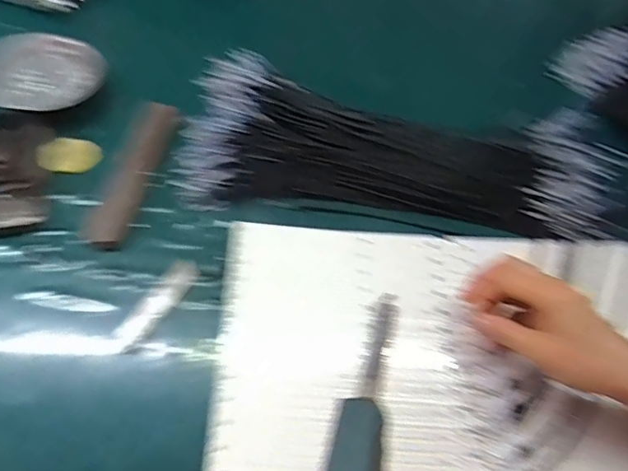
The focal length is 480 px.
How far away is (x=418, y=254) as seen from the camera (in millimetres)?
480

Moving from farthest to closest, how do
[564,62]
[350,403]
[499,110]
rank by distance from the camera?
1. [499,110]
2. [564,62]
3. [350,403]

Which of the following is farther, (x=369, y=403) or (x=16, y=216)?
(x=16, y=216)

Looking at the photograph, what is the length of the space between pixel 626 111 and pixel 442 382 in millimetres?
472

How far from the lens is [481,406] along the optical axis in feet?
1.334

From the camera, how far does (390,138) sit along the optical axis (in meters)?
0.553

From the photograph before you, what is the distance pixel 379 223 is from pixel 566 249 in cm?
19.1

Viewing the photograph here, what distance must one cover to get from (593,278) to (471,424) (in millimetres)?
215

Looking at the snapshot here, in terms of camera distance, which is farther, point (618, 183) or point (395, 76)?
point (395, 76)

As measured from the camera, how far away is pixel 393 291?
0.457 metres

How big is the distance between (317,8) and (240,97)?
0.408 m

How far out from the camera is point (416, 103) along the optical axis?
0.876m

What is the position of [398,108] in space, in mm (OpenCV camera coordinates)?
(159, -240, 909)

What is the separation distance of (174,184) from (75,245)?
0.396 ft

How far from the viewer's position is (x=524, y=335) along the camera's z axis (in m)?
0.380

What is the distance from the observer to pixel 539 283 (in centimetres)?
38.3

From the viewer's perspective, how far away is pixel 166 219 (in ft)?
1.671

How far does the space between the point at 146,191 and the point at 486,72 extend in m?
0.530

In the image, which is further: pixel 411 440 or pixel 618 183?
pixel 618 183

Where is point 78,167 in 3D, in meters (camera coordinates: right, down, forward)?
(-0.268, -0.077, 0.531)

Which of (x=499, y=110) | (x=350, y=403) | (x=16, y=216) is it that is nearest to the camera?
(x=350, y=403)

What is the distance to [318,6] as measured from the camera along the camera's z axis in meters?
0.839

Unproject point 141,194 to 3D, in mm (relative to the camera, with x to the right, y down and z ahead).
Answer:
(-189, -45, 515)
